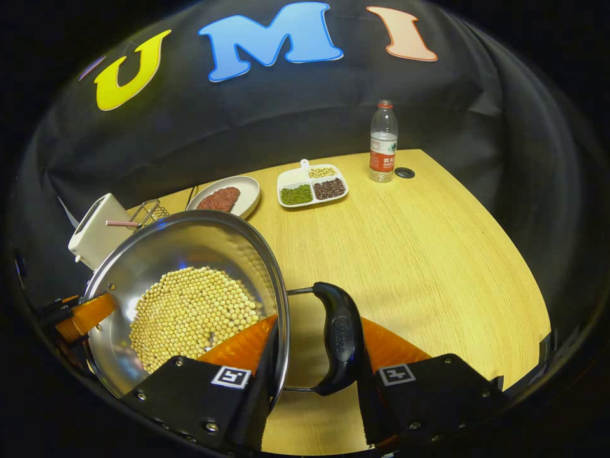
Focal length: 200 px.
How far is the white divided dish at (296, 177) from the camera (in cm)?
49.1
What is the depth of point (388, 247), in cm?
33.2
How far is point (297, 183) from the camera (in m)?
0.473
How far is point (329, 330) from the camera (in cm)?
10.2
